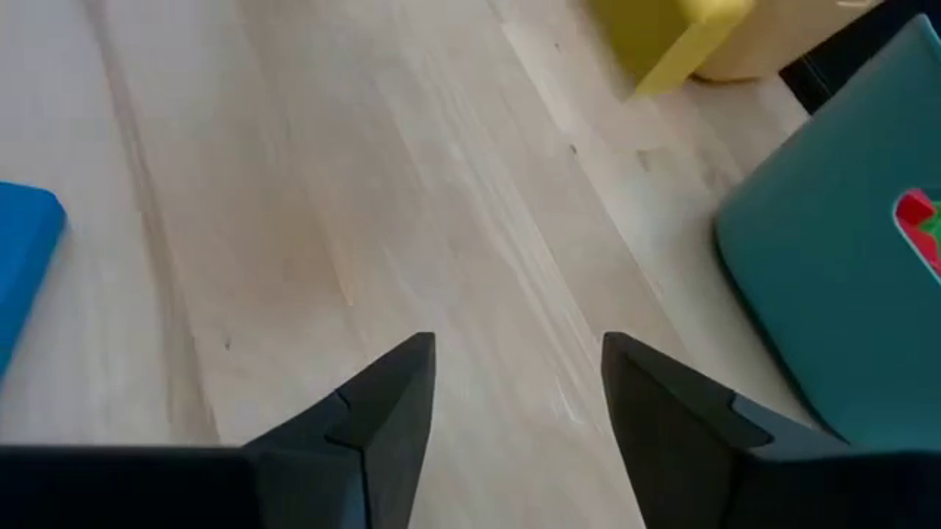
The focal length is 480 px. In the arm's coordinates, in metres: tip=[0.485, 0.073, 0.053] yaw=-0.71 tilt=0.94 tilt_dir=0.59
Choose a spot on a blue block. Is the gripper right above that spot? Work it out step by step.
Blue block: at (31, 207)
Spot straight below the gripper: (443, 412)
Error right in the image: about -0.120 m
Error up in the image: about 0.035 m
Image right, in the arm's axes = (cos(yaw), sin(yaw)) = (cos(-0.71), sin(-0.71)) = (0.758, -0.652)
Image up, in the arm's axes = (-sin(yaw), cos(yaw)) = (0.652, 0.758)
Move = error right * image right + error up * image up = -0.120 * (0.758, -0.652) + 0.035 * (0.652, 0.758) = (-0.068, 0.105) m
Goal = tip + move = (0.485, 0.073) + (-0.068, 0.105) = (0.417, 0.178) m
Length of the move = sqrt((-0.068)^2 + 0.105^2) = 0.125 m
Lined up (within 0.02 m)? 0.125 >= 0.02, so no
